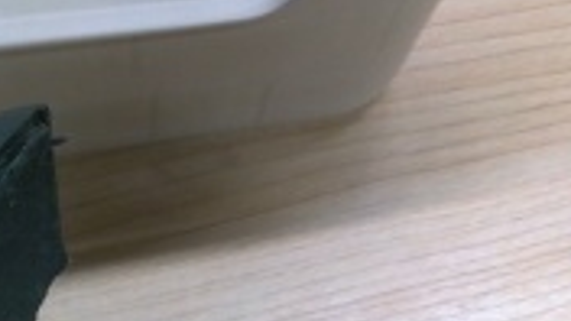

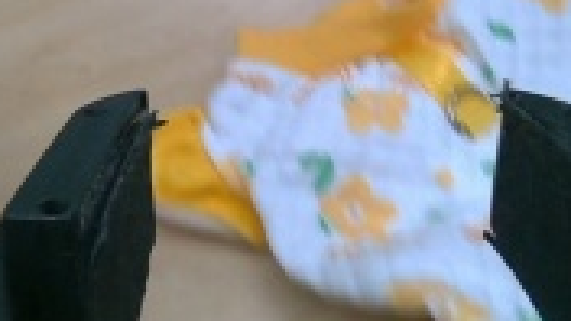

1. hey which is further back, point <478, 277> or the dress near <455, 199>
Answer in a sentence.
The dress near <455, 199> is more distant.
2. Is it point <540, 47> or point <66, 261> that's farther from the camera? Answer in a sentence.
That's point <540, 47>.
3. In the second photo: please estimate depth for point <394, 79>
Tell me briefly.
Estimated at 0.288 m.
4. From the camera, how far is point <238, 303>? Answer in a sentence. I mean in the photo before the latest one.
I'd say 0.151 m.
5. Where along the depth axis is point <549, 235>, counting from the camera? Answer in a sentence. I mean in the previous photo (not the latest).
I'd say 0.172 m.
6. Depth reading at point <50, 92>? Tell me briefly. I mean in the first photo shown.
Approximately 0.131 m.
